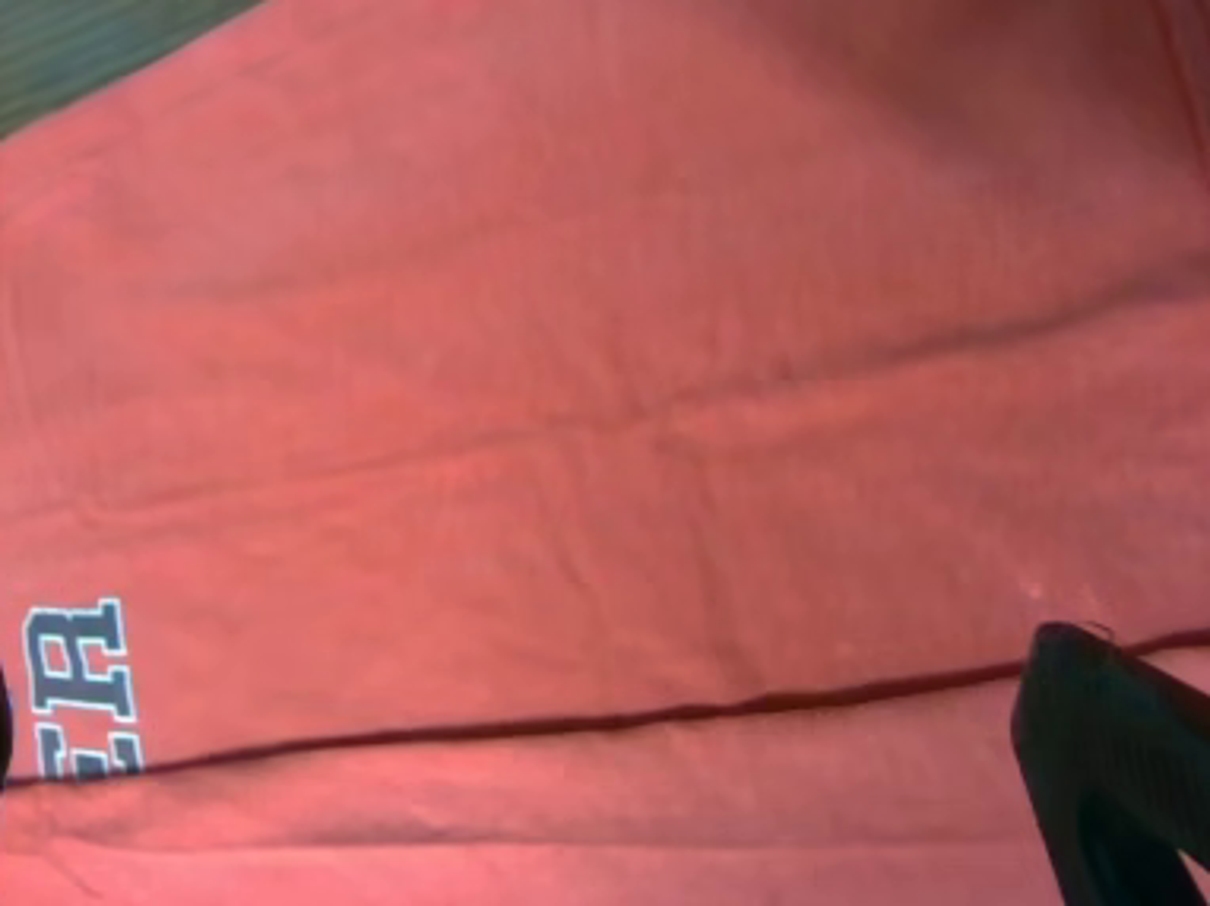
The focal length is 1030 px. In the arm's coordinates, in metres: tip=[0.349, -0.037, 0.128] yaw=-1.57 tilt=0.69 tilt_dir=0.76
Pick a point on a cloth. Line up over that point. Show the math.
Cloth: pixel (777, 280)
Going straight down, the gripper lands at: (831, 536)
Gap right in the image ≈ -0.011 m
Gap up in the image ≈ 0.055 m
Image right, in the arm's axes = (cos(yaw), sin(yaw)) = (cos(-1.57), sin(-1.57)) = (0.001, -1.000)
Image up, in the arm's axes = (-sin(yaw), cos(yaw)) = (1.000, 0.001)
Move = gap right × image right + gap up × image up = -0.011 × (0.001, -1.000) + 0.055 × (1.000, 0.001) = (0.055, 0.011) m
New position = tip + move = (0.349, -0.037) + (0.055, 0.011) = (0.404, -0.026) m
Length of the move = √(0.055² + 0.011²) = 0.056 m
Already lined up (within 0.02 m)? 0.056 ≥ 0.02, so no
